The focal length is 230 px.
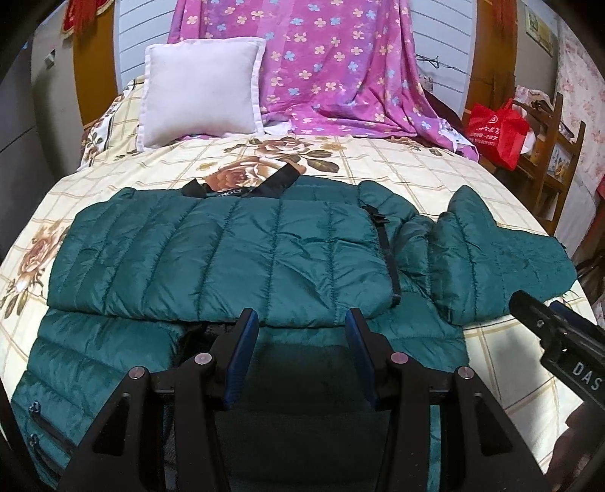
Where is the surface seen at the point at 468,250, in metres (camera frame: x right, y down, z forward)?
(0.160, -0.003, 0.184)

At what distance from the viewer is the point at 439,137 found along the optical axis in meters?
0.67

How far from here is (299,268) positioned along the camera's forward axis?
0.622ft

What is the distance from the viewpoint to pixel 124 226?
201 mm

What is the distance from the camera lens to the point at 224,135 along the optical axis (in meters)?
0.64

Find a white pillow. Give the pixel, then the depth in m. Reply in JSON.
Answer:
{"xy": [200, 90], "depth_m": 0.521}

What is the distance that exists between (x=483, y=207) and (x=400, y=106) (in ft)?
2.41

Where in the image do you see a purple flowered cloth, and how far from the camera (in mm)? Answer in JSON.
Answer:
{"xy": [340, 68], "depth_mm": 661}

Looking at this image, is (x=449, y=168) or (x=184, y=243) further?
(x=449, y=168)

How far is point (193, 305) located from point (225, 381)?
9.7 cm

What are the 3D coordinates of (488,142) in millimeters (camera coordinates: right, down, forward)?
(854, -513, 719)

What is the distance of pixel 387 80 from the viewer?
639 mm

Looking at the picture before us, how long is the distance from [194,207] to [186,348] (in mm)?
146

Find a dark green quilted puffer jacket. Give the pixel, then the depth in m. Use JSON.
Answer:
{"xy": [234, 257], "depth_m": 0.182}

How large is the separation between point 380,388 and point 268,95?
916 millimetres

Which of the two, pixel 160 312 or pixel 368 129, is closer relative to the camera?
pixel 160 312

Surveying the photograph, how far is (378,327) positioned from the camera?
16.8 centimetres

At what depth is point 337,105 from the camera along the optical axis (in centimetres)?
73.1

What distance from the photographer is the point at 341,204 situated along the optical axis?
0.788 ft

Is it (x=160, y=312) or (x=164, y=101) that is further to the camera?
(x=164, y=101)
